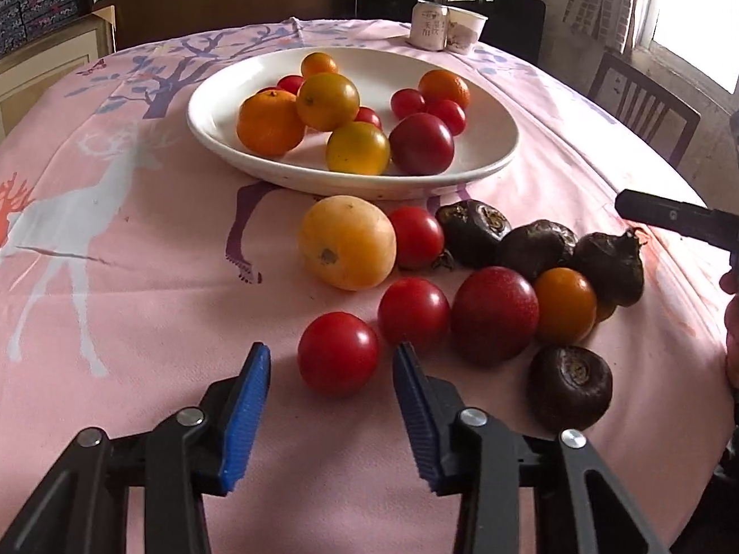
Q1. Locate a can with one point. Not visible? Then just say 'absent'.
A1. (429, 25)

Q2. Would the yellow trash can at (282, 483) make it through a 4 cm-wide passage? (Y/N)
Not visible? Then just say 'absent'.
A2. absent

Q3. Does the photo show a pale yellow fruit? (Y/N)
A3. Y

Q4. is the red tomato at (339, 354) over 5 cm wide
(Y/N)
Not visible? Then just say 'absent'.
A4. N

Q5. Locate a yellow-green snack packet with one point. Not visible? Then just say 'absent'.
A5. absent

